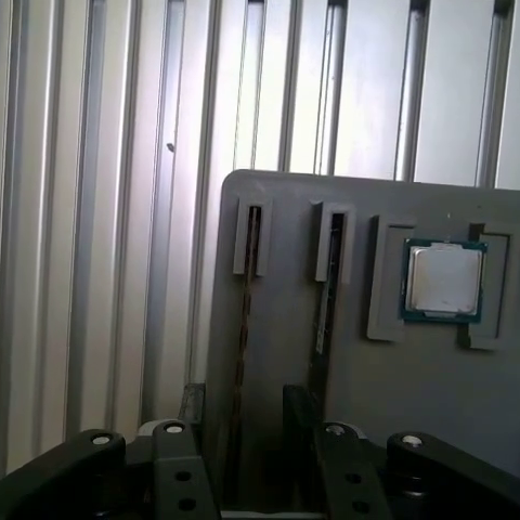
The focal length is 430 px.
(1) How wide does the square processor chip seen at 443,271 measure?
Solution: 1.4 inches
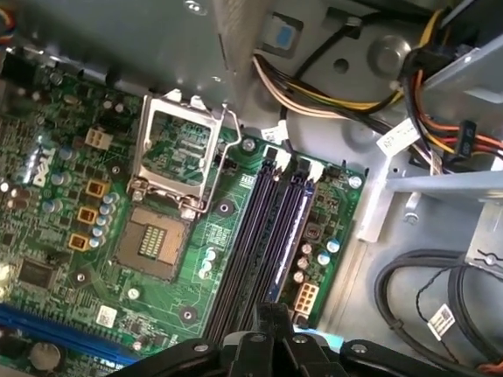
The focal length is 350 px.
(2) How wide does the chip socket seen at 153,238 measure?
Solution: 1.6 inches
